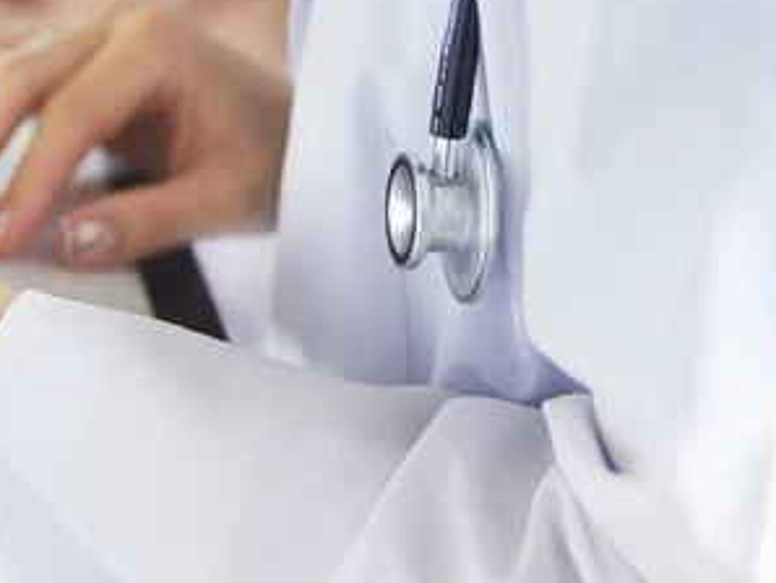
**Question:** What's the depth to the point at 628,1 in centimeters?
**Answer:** ~74 centimetres

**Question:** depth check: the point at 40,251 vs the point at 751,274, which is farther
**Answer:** the point at 40,251

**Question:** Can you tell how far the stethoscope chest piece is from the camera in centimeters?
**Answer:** ~81 centimetres

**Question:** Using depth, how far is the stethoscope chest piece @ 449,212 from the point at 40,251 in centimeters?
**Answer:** ~19 centimetres

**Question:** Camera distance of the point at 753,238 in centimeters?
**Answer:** ~73 centimetres

